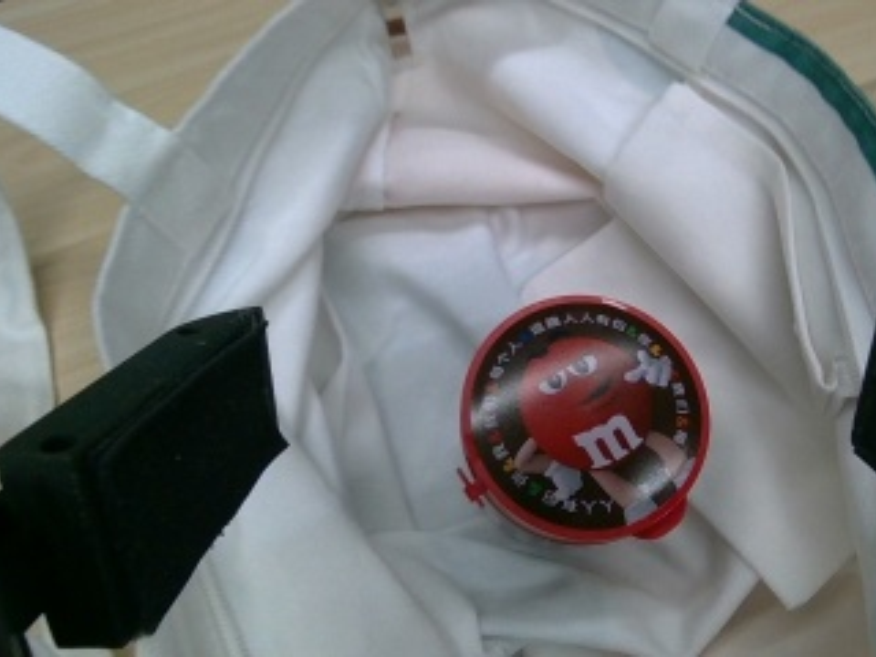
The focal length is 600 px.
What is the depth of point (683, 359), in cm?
15.7
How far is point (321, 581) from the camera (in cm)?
15.7
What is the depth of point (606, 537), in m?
0.140
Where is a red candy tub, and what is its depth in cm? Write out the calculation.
Position in the image: (581, 417)
Edge pixels: (461, 420), (707, 420)
Size in pixels = 707 − 461 = 246 px
Real size ≈ 6.3 cm
Depth = focal length × real size ÷ size in pixels = 600 × 6.3 ÷ 246 = 15.4 cm
